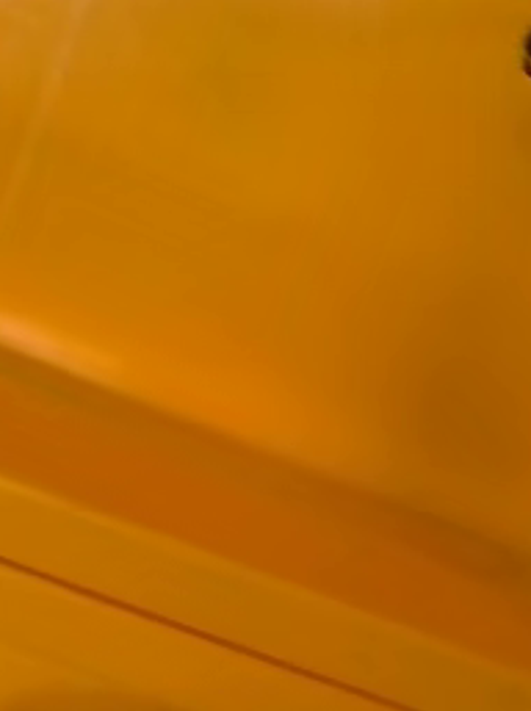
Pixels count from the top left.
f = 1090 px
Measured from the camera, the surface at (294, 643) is 201mm away.
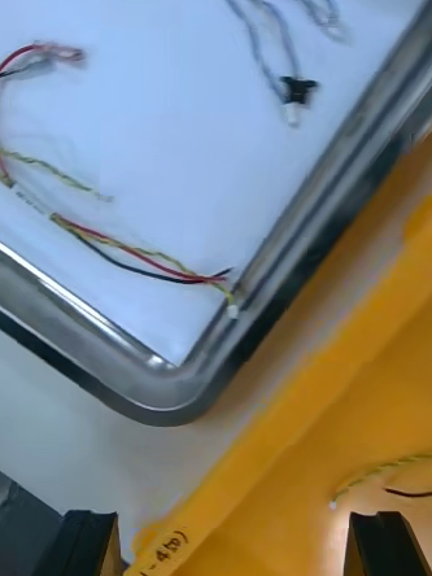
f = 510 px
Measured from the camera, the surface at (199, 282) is 254mm away.
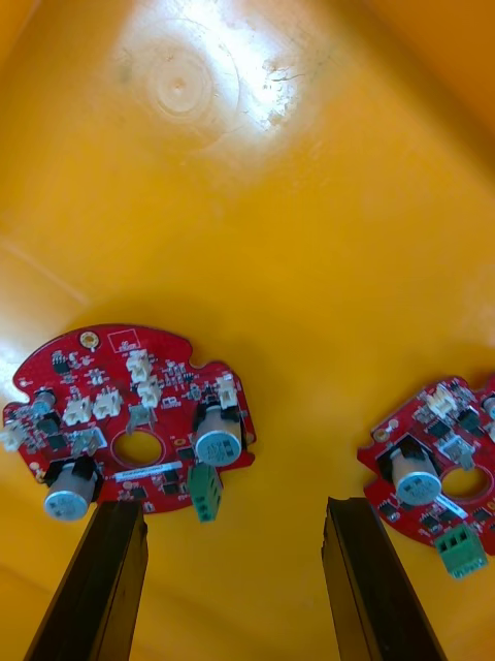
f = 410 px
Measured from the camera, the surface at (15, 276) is 146mm away.
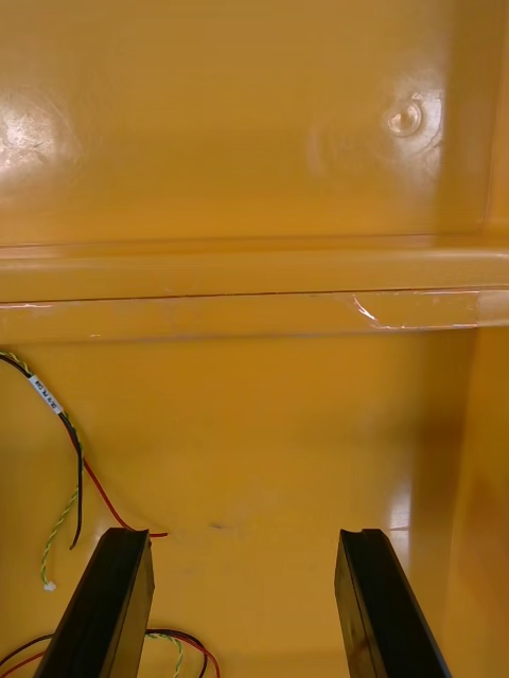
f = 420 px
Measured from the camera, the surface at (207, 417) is 232mm away.
